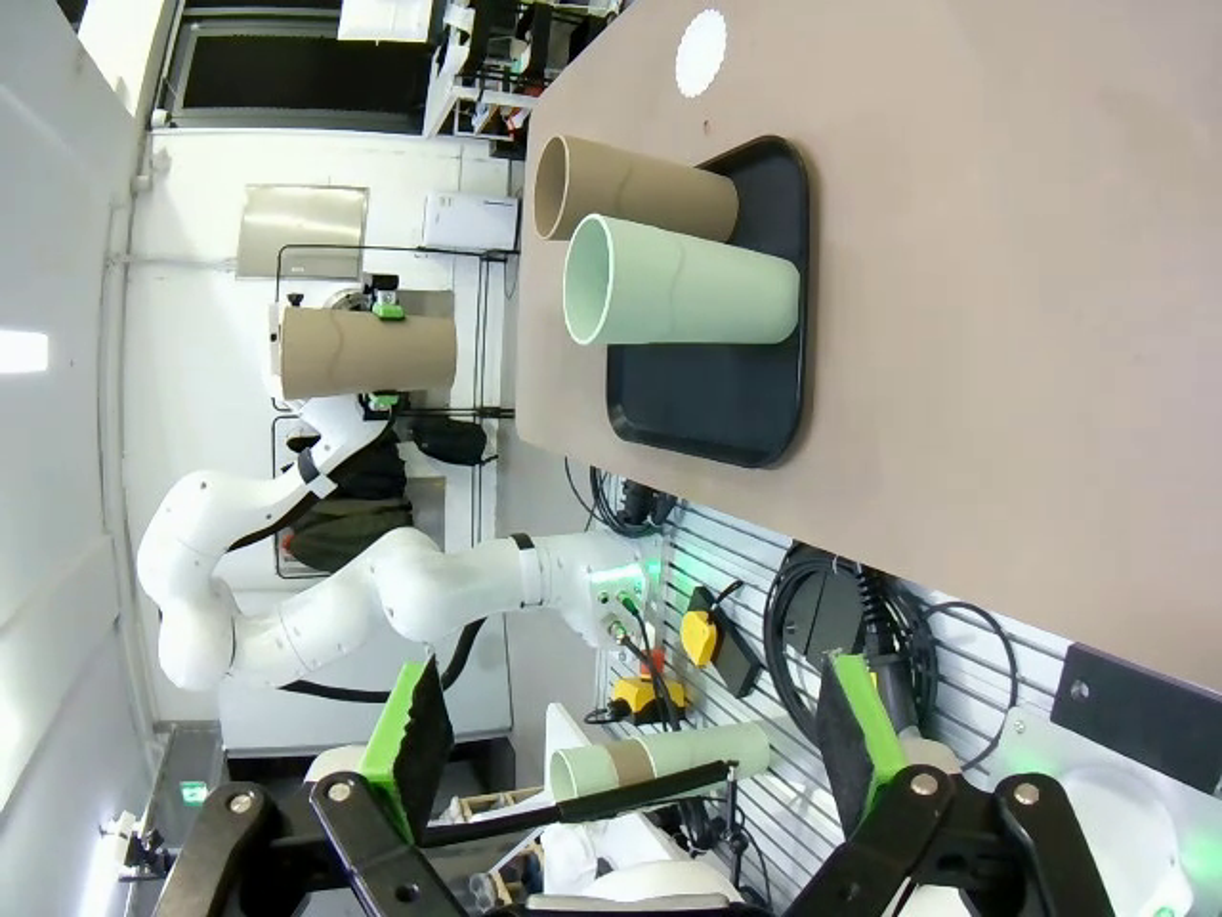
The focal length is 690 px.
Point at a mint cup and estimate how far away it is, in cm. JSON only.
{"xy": [642, 285], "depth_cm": 41.9}
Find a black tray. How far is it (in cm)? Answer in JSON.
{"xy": [722, 402], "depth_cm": 58.9}
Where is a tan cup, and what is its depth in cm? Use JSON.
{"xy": [583, 176], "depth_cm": 48.0}
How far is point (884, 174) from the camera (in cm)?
40.0
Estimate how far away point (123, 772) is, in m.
3.012
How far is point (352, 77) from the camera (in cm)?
385.3
